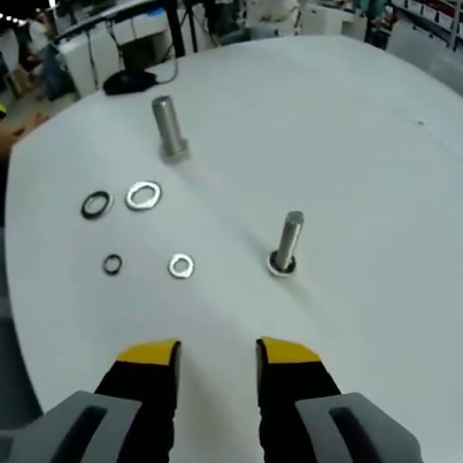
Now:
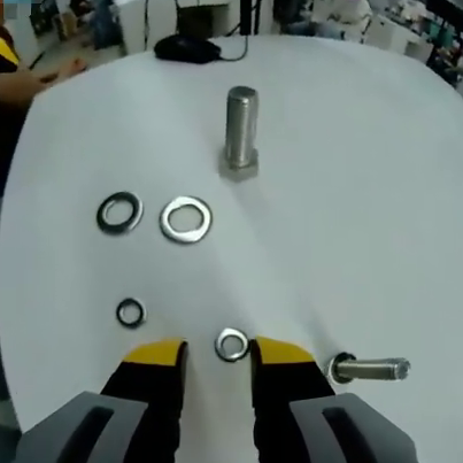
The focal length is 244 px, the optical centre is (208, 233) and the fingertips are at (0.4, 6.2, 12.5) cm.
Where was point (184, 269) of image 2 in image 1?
[146, 226]
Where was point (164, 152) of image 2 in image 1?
[122, 159]
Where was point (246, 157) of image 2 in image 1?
[178, 145]
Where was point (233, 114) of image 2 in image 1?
[159, 116]
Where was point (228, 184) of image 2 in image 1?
[170, 166]
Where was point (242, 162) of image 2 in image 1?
[177, 148]
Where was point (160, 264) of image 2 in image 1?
[129, 227]
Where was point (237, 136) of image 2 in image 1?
[166, 131]
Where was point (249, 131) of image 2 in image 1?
[175, 126]
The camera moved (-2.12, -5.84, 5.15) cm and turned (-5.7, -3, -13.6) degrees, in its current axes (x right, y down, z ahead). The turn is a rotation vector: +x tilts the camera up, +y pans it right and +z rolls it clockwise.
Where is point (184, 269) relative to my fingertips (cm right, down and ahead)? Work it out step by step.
Same point in image 1: (146, 226)
Lens distortion: small
With the camera's turn undone = (146, 226) rotated by (5.7, 3, 13.6) degrees = (165, 189)
Disparity in y = 189 − 269 = -80 px
Pixels from centre = 189 − 233 = -44 px
Depth = (focal length × move down − pixels from centre × move ahead) / disparity = (244 × (-5.84) − (-44) × 5.15) / (-80) = (-1424.96 − (-226.6)) / (-80) = -1198.36 / (-80) = 15.0 cm
Right of the camera = (x − centre x) × depth / focal length = (184 − 208) × 15.0 / 244 = -1.5 cm
Down from the camera = (y − centre y) × depth / focal length = (269 − 233) × 15.0 / 244 = 2.2 cm
Offset = (right, down, depth) − fingertips = (-1.5, 2.2, 15.0) − (0.4, 6.2, 12.5) = (-1.9, -4.0, 2.5) cm
Is that point where the fingertips would close? no
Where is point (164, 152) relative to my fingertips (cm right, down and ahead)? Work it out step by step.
Same point in image 1: (122, 159)
Lens distortion: too large to triangulate
Depth ≈ 19.7 cm
Right of the camera ≈ -3.7 cm
Down from the camera ≈ -6.9 cm
Offset = (right, down, depth) − fingertips = (-3.7, -6.9, 19.7) − (0.4, 6.2, 12.5) = (-4.1, -13.1, 7.2) cm
Is that point where the fingertips would close? no
